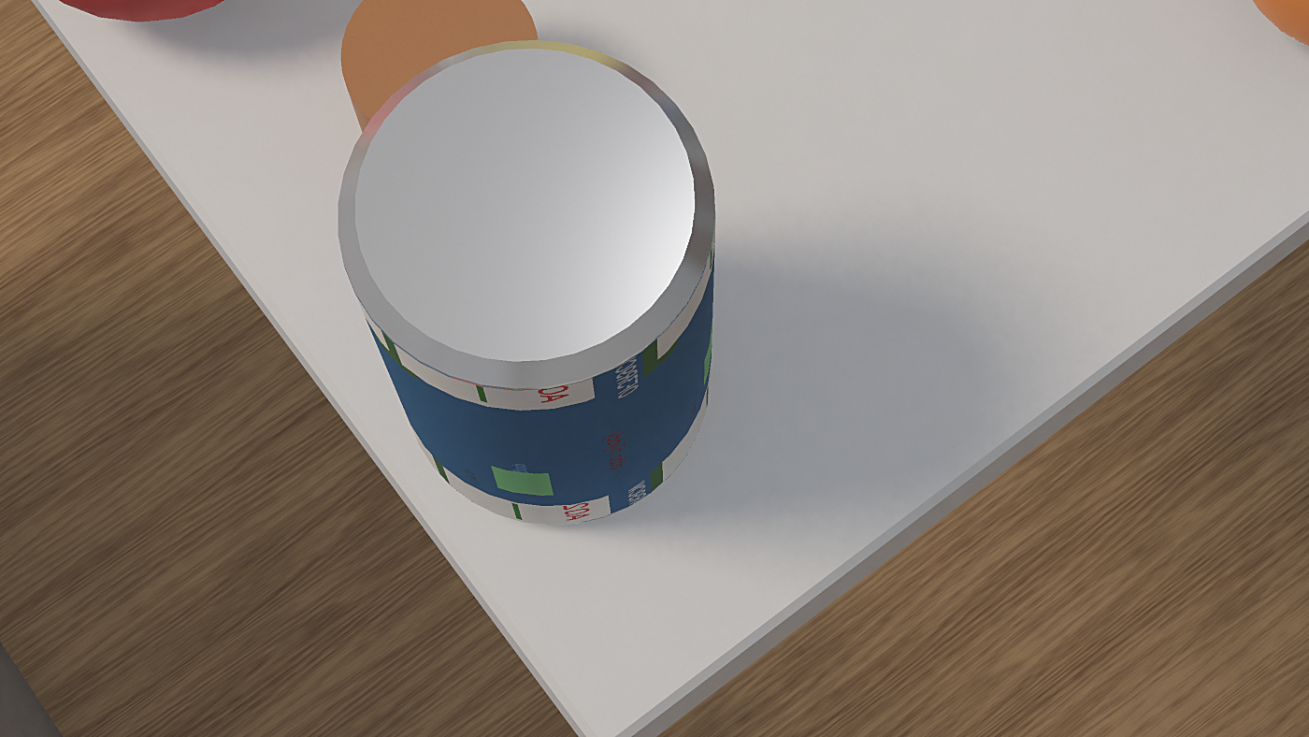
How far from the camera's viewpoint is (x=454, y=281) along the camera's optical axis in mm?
397

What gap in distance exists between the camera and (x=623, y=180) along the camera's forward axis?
40.3 cm

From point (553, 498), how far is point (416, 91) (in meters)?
0.105

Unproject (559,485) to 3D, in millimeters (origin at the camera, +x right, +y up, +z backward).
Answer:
(-21, -26, -459)

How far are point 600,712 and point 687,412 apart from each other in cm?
7.4

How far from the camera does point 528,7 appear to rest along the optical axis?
540mm

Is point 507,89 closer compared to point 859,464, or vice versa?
point 507,89

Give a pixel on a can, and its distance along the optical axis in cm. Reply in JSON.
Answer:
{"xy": [538, 275], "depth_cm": 39.7}

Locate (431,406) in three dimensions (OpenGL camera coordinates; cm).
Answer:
(-4.6, -0.8, -42.6)

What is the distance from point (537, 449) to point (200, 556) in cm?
91.9

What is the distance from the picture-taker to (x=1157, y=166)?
52.2 cm

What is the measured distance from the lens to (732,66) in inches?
21.00

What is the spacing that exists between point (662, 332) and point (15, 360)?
1.041m

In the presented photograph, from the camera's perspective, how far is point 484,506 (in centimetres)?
48.9

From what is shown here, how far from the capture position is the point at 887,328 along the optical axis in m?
0.509

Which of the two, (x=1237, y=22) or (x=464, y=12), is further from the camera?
(x=1237, y=22)

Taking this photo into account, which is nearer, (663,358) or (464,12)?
(663,358)

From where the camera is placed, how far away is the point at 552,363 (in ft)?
1.286
